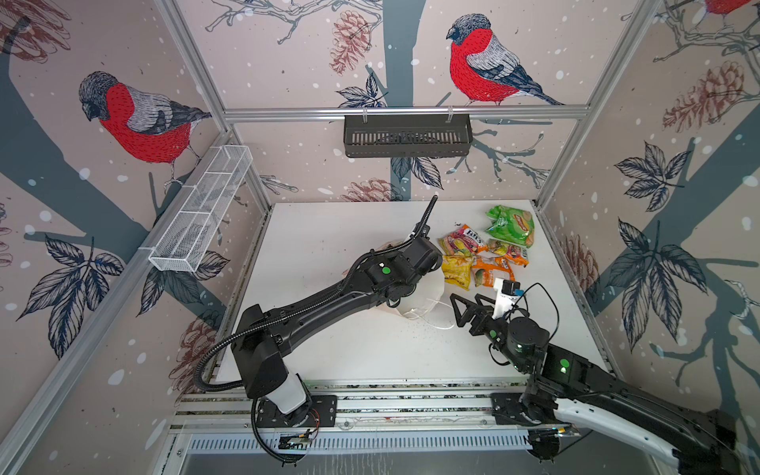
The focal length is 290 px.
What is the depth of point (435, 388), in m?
0.801
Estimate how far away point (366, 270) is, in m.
0.528
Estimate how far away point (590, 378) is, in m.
0.526
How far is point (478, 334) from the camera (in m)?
0.650
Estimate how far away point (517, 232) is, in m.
1.055
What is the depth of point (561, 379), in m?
0.531
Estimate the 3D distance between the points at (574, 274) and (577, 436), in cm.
53.9
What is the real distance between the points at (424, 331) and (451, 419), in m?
0.232
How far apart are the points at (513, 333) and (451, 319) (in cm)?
37.8
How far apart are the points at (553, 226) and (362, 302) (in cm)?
101.2
